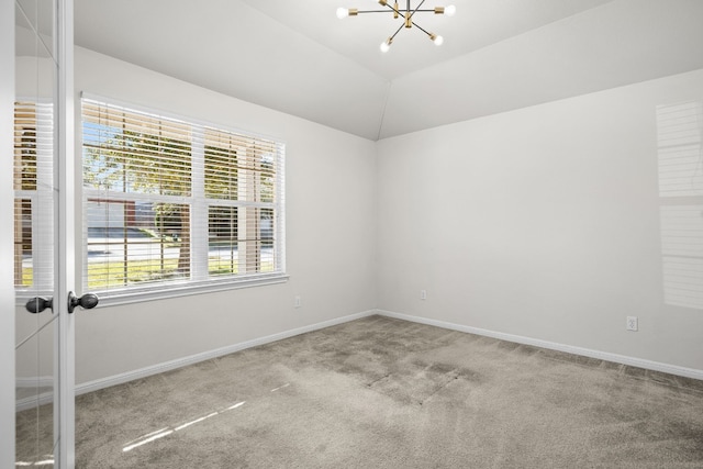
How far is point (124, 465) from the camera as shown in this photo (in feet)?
6.13

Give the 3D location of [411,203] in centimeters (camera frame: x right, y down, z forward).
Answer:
(80, -41, 482)

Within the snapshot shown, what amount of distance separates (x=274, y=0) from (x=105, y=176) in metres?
1.85

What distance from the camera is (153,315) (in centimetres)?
302

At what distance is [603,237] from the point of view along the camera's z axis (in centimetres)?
340

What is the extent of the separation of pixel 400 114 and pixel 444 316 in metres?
2.59

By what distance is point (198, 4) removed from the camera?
2621 mm

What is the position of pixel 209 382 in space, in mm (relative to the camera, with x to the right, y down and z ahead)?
(-1125, 1173, 2863)

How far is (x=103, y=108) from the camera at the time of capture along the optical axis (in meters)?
2.77

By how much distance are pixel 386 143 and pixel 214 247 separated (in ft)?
9.22

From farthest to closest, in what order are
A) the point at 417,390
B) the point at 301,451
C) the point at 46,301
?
the point at 417,390 → the point at 301,451 → the point at 46,301

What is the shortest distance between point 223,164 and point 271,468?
268 centimetres

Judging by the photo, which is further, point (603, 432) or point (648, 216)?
point (648, 216)

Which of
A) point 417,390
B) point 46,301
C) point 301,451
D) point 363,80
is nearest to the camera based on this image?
point 46,301

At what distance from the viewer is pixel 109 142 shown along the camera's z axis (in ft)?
9.20

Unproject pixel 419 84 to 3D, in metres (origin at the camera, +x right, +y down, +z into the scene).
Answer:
(0.75, -1.67, 4.02)

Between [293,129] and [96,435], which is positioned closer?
[96,435]

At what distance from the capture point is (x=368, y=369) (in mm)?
3150

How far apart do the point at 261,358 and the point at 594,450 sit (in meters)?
2.59

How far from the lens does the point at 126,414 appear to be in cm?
237

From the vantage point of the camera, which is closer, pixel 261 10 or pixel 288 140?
pixel 261 10

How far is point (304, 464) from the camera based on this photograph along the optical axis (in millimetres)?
1875

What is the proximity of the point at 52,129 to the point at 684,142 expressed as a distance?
4.18 meters
